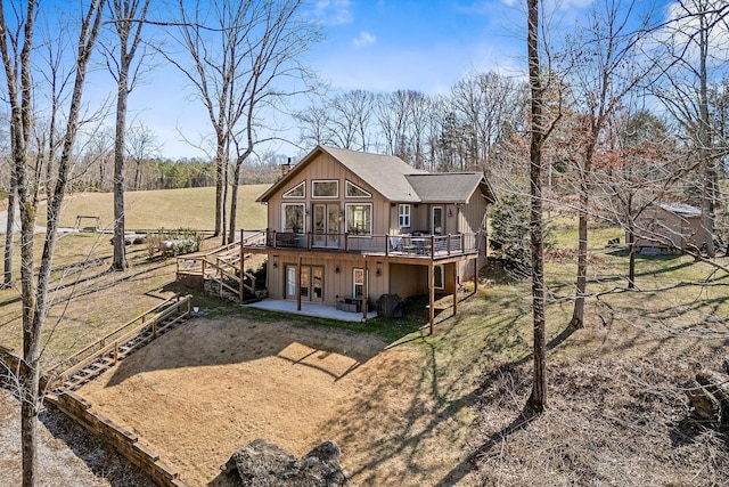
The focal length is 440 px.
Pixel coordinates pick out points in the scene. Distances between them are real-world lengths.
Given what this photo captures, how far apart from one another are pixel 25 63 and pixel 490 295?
1546 cm

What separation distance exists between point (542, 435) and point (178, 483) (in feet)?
24.3

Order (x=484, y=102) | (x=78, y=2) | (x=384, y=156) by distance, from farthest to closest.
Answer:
1. (x=484, y=102)
2. (x=384, y=156)
3. (x=78, y=2)

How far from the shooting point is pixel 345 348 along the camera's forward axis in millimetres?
13625

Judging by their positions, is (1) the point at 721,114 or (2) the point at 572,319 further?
(2) the point at 572,319

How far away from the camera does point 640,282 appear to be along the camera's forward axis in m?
16.1

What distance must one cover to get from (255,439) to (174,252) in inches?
653

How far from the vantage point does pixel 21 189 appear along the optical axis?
608 cm

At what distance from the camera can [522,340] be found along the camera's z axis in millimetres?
13055

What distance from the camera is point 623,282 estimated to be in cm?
1727

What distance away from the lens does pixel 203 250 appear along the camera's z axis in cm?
2452

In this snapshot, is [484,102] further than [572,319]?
Yes

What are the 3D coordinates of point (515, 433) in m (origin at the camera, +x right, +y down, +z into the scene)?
(3.20, 4.03, 9.26)

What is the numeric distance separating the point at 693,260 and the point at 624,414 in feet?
42.1

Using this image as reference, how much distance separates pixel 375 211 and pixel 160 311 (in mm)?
9161

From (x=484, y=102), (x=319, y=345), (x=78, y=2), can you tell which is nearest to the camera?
(x=78, y=2)

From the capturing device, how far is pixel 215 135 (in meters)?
26.1

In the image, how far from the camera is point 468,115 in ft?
122

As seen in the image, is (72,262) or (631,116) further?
(72,262)

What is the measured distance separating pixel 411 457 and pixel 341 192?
10873 mm

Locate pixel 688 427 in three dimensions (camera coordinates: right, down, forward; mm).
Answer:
(6474, 3664, 8734)

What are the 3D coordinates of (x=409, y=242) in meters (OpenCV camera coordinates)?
(1.69, -0.04, 16.45)

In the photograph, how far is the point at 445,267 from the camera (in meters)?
18.5
